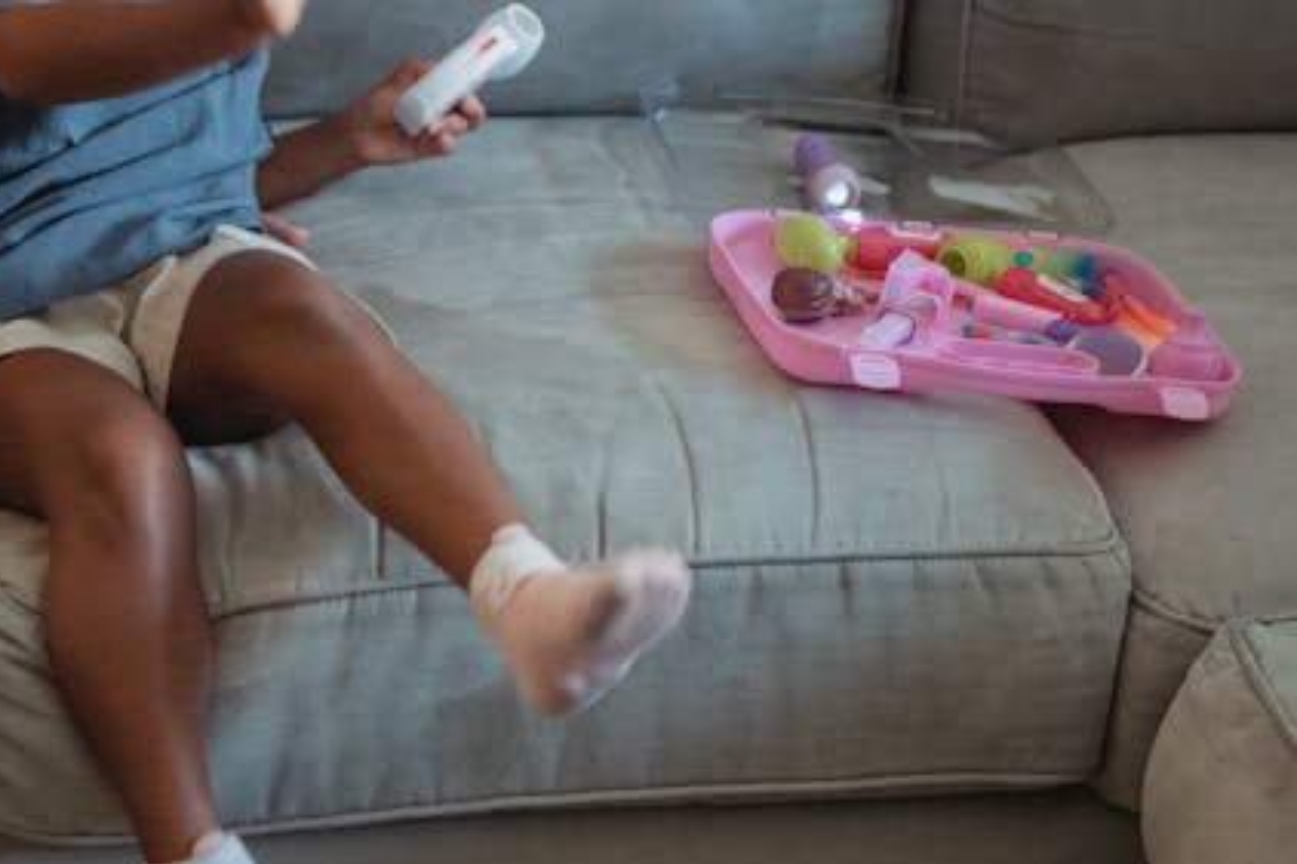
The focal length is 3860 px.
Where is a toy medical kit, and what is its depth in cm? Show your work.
Location: (972, 315)
Edge pixels: (714, 265), (1237, 364)
Apparent size = √((1237 − 714)² + (364 − 265)²) = 532 px
Physical size ≈ 31.8 cm
Distance = focal length × physical size / apparent size = 3860 × 31.8 / 532 = 230.7 cm
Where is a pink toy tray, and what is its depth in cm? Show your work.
Location: (963, 358)
Edge pixels: (723, 290), (1240, 376)
Apparent size = √((1240 − 723)² + (376 − 290)²) = 524 px
Physical size ≈ 30.5 cm
Distance = focal length × physical size / apparent size = 3860 × 30.5 / 524 = 224.7 cm
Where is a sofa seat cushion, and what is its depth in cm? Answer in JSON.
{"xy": [600, 444], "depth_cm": 219.4}
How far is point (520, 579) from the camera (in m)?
2.051
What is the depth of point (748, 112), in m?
2.649
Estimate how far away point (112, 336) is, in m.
2.290
